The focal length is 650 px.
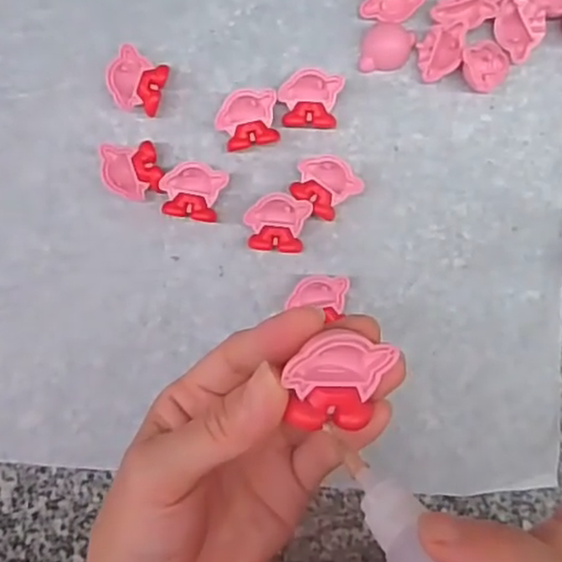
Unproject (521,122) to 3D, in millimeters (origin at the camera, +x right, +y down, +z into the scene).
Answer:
(146, -96, 391)

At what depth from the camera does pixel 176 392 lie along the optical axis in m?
0.248

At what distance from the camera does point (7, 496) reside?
1.249 feet

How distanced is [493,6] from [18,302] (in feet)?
1.089

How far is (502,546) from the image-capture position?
0.495ft

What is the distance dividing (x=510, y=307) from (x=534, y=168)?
0.086 metres

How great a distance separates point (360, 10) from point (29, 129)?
0.702 feet

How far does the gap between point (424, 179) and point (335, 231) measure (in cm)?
6.3

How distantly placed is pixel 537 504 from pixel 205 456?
0.804 feet

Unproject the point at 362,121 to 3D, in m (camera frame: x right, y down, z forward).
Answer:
(0.050, -0.097, 0.395)

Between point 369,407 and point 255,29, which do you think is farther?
point 255,29

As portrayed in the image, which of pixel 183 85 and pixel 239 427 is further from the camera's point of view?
pixel 183 85

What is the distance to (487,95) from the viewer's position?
39.5 cm

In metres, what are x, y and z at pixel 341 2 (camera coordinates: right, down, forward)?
(0.037, -0.172, 0.399)

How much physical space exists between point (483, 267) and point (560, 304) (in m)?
0.049

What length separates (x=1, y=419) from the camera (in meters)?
0.382

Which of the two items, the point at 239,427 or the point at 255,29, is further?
the point at 255,29

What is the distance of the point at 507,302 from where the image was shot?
15.04 inches

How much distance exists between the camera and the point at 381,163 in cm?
39.1

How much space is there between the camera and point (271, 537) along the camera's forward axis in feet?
0.795

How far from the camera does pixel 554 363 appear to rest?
0.378 metres
